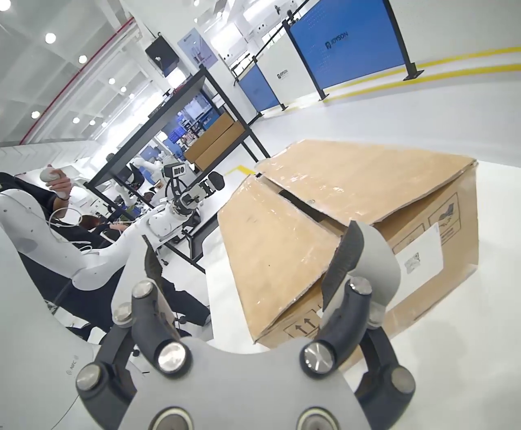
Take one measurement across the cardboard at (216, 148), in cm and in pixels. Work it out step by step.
Actual size ≈ 30.7 cm
Edges: (198, 166), (241, 124)
Apparent size = √((241 - 198)² + (166 - 124)²) = 60 px
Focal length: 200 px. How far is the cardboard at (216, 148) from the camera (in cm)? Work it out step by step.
Depth = focal length · actual size / apparent size = 200 · 30.7 / 60 = 102.3 cm
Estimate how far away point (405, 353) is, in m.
0.222
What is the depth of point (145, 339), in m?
0.063
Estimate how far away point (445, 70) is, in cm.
145.0
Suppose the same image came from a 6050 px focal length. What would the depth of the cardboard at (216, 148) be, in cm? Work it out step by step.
Depth = focal length · actual size / apparent size = 6050 · 30.7 / 60 = 3095.6 cm
